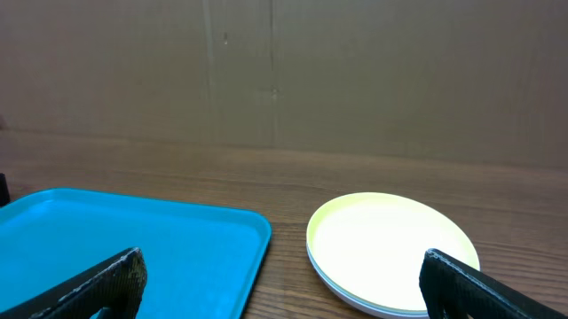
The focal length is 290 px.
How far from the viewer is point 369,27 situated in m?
0.50

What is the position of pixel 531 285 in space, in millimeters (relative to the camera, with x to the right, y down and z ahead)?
(264, 135, 302)

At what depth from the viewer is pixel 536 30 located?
451 mm

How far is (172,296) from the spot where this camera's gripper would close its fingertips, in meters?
0.26

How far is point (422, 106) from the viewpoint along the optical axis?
0.53 metres

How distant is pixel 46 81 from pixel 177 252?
619 millimetres

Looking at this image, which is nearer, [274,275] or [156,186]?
[274,275]

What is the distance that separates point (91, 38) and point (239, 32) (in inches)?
13.06

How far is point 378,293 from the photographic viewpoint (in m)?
0.29

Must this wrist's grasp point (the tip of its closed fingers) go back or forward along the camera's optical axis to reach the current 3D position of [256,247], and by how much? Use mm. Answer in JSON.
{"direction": "forward", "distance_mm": 263}

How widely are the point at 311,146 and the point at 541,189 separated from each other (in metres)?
0.40

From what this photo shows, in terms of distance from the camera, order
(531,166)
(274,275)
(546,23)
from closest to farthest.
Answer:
1. (274,275)
2. (546,23)
3. (531,166)

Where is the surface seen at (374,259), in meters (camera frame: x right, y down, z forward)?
(0.108, 0.117, 0.332)

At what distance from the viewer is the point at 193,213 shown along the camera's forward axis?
16.29 inches

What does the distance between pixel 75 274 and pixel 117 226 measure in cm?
8.4

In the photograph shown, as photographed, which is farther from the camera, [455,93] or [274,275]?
[455,93]

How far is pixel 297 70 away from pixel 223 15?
17.2cm

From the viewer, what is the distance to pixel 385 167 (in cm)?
54.1

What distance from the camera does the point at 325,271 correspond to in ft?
0.96

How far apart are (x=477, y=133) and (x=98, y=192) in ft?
2.19

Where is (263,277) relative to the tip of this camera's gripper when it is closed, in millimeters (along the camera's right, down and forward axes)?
(-20, 98, 224)

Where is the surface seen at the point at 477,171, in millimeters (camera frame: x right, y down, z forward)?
(359, 24, 524)

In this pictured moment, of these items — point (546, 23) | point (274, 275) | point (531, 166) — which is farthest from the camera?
point (531, 166)

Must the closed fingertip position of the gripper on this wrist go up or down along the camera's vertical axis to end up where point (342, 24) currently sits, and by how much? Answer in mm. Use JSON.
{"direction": "up", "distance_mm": 270}

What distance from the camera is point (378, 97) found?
0.54m

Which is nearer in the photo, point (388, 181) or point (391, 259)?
point (391, 259)

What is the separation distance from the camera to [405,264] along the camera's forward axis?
326 millimetres
